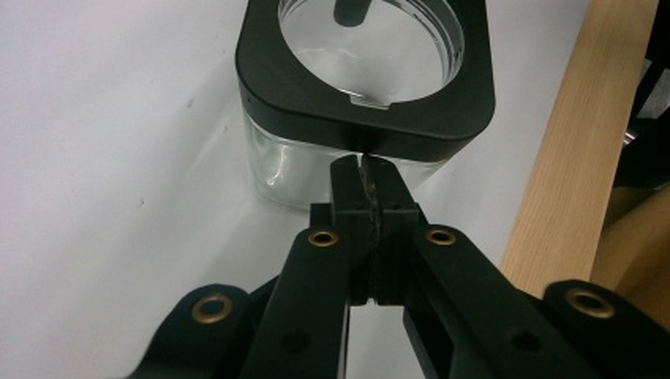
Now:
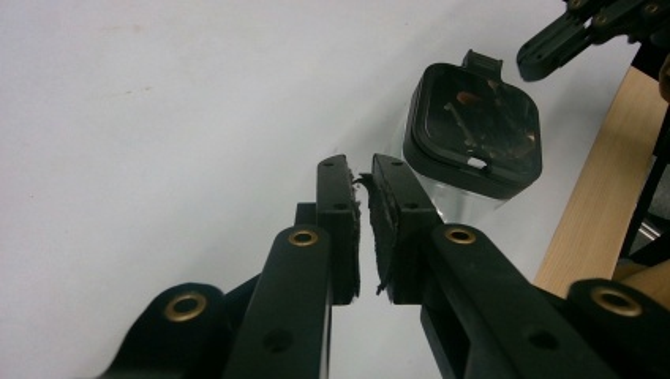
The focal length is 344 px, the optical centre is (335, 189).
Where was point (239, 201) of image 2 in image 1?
[21, 212]
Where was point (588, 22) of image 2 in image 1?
moved
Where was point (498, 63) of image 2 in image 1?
moved
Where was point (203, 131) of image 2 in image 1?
out of view
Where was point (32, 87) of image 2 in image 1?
out of view
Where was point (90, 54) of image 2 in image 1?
out of view
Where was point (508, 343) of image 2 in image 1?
on the gripper
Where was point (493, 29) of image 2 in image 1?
out of view
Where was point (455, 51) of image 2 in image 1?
out of view
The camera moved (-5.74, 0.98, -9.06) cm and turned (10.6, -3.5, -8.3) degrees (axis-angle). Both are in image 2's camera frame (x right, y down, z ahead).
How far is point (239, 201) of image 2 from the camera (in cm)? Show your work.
In image 1: (21, 212)
Lens distortion: small
Without the rotation = (21, 212) rotated by (-10.6, 3.5, 8.3) degrees = (48, 231)
Parallax in x = 48 − 239 = -191 px
Pixels from centre = 48 − 335 = -287 px
Depth = (focal length × move right − pixels from centre × move ahead) ÷ parallax = (344 × (-5.74) − (-287) × (-9.06)) ÷ (-191) = (-1974.56 − 2600.22) ÷ (-191) = -4574.78 ÷ (-191) = 24.0 cm
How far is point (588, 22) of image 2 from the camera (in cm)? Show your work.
In image 1: it moved, so can't triangulate
Depth by eye ≈ 22.8 cm
